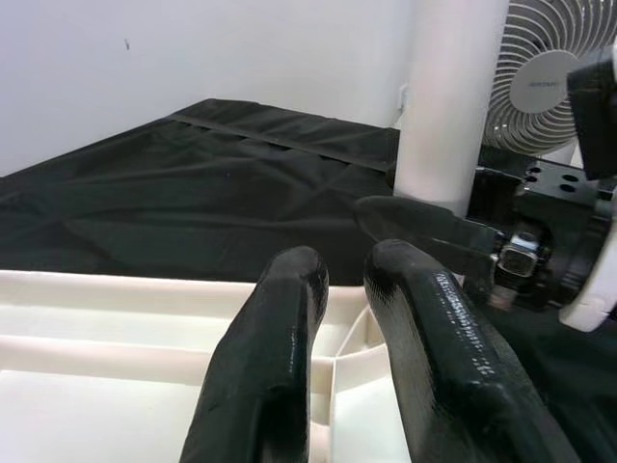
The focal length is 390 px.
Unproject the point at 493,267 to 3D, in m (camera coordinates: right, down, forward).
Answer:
(0.077, 0.014, 0.157)

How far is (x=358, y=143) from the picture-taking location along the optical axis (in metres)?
0.482

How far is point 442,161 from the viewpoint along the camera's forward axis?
18.5 centimetres

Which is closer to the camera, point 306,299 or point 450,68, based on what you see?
point 306,299

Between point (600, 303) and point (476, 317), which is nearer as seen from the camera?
point (476, 317)

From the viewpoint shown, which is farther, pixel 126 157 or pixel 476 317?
pixel 126 157

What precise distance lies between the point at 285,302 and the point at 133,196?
0.391 m

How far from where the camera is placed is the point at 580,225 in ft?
0.476

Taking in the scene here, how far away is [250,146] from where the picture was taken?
19.87 inches

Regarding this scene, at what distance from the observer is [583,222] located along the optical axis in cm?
14.4

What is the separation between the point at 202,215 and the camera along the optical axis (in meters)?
0.374

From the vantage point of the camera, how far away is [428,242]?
16.6 cm

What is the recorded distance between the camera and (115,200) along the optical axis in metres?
0.403

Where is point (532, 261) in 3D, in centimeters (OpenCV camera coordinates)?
(9.0, 1.1, 15.1)

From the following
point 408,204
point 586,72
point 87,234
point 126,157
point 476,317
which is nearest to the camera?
point 476,317

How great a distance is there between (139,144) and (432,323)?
0.550m

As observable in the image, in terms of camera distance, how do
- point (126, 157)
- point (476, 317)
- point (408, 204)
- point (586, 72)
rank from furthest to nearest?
1. point (126, 157)
2. point (408, 204)
3. point (586, 72)
4. point (476, 317)

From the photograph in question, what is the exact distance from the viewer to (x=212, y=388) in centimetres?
6.1

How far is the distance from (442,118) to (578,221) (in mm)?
72

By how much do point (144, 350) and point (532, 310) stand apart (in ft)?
0.620

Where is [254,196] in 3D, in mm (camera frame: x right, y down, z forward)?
(-51, -38, 393)

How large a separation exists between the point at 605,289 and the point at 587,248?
1.6cm

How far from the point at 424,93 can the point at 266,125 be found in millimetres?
400
